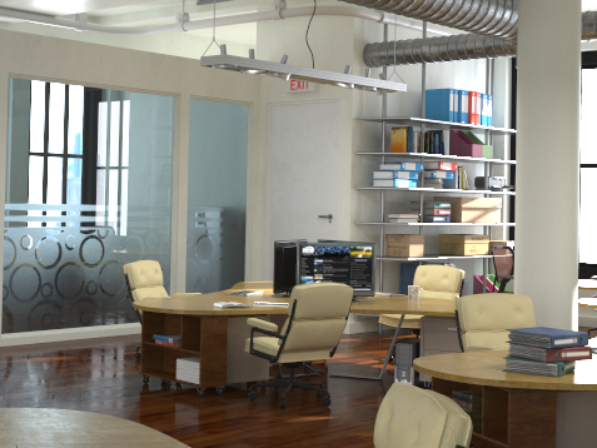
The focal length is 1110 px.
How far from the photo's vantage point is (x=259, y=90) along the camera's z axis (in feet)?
50.4

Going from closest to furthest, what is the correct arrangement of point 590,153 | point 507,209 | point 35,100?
1. point 35,100
2. point 507,209
3. point 590,153

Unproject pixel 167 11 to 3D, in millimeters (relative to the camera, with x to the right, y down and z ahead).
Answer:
(-1887, -3049, 15738)

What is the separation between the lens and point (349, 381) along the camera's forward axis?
35.0ft

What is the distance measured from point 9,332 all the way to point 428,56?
614 cm

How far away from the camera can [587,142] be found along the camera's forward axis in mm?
22334

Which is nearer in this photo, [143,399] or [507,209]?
[143,399]

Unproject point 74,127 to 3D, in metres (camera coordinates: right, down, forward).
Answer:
(-2.63, -1.14, 12.82)

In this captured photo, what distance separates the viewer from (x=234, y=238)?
1516 centimetres

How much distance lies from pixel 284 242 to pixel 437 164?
464 centimetres

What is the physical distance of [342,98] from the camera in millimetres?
14554

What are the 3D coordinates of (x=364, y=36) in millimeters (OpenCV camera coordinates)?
(849, -2449, 14639)

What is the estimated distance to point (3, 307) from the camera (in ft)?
39.7

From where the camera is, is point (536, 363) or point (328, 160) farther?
point (328, 160)

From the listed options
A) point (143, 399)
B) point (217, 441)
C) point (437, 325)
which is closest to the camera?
point (217, 441)

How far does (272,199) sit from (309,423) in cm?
701

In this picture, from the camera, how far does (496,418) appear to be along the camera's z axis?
656 centimetres

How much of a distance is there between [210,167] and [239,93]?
3.68 feet

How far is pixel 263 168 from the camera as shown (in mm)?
15364

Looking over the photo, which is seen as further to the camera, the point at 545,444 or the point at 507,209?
the point at 507,209

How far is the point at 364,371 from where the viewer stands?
11.4 metres

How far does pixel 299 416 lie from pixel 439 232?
25.5 ft

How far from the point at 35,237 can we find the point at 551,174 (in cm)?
581
